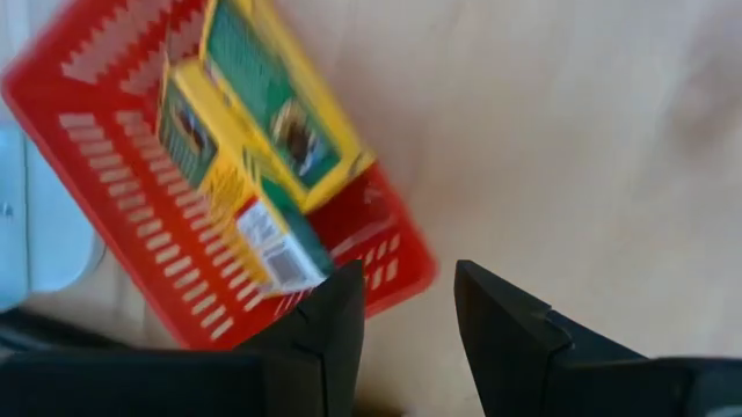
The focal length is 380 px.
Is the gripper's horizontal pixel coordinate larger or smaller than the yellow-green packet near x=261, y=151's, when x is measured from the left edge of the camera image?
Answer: larger
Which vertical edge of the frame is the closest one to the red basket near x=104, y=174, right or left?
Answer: left
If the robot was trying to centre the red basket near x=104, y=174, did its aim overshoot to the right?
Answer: yes
